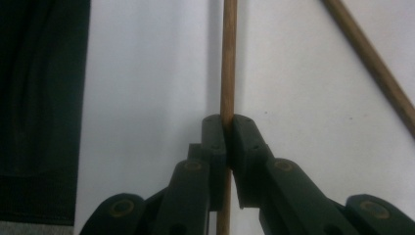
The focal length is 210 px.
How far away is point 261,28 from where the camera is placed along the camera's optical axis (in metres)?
0.109

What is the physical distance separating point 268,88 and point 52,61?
11.4cm

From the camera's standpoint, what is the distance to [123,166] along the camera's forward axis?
0.388 feet

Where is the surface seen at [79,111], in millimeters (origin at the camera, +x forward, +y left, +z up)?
(113, 68, 4)

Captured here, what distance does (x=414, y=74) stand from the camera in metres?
0.117

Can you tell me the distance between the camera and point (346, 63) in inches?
4.50

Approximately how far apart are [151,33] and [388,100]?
135mm

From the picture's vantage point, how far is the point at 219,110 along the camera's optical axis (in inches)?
4.42

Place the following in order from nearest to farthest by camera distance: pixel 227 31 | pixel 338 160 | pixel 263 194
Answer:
pixel 263 194, pixel 227 31, pixel 338 160

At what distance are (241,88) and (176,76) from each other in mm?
35

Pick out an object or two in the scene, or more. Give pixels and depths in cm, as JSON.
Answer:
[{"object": "thin brown wooden chopstick", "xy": [227, 59], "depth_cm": 10.6}]

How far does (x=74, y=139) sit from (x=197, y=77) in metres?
0.075

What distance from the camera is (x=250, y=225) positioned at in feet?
0.420

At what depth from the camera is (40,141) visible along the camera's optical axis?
0.385ft

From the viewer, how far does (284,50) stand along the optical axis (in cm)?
11.2

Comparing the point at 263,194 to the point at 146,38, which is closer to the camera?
the point at 263,194

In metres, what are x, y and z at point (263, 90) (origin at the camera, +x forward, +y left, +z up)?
(0.115, -0.031, 0.015)

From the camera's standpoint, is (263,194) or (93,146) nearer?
(263,194)
